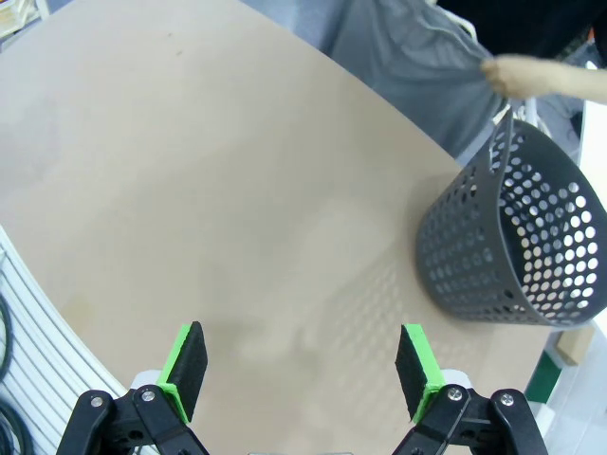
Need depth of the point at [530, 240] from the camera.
The depth is 450 mm.
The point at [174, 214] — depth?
Estimated at 425 mm.
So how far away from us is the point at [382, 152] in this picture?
518 mm from the camera.
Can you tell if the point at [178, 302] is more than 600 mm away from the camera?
no
